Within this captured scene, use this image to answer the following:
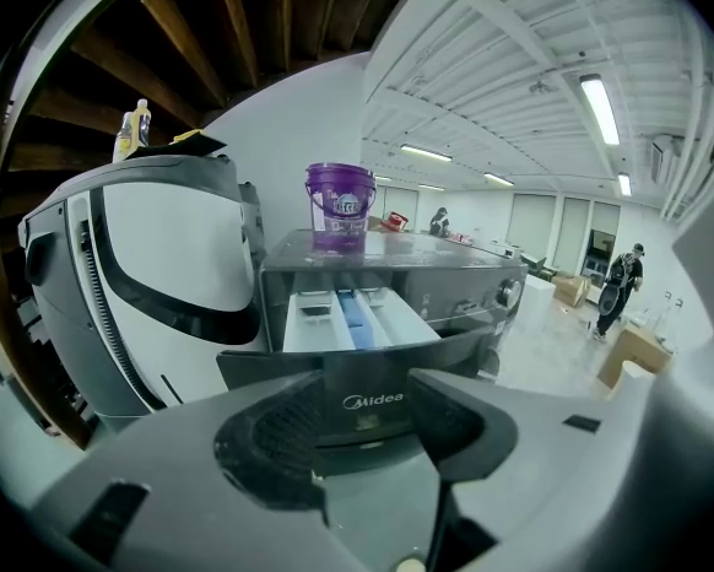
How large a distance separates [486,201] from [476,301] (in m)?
6.612

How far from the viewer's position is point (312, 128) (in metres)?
1.272

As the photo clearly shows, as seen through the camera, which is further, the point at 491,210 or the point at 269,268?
the point at 491,210

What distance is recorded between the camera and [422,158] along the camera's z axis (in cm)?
388.7

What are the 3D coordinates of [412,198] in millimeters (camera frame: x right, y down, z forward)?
(1933, -3070, 5877)

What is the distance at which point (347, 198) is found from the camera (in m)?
0.380

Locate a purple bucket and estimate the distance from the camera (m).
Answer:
(341,209), 0.389 m

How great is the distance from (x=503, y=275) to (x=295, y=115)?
1.854 m

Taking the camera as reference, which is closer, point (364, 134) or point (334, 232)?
point (334, 232)

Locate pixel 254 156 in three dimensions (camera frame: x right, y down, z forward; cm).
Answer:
(-85.2, -104.8, 121.7)

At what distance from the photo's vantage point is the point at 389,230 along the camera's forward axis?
87.9cm

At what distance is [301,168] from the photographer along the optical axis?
138.8cm

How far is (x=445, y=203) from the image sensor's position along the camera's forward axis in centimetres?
572.6

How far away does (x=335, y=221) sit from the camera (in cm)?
40.2

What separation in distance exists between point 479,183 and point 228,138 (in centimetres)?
646.9

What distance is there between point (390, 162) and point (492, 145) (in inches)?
105.76

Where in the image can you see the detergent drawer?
(346, 322)

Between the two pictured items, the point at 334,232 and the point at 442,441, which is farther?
the point at 334,232

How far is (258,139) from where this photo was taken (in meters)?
1.169
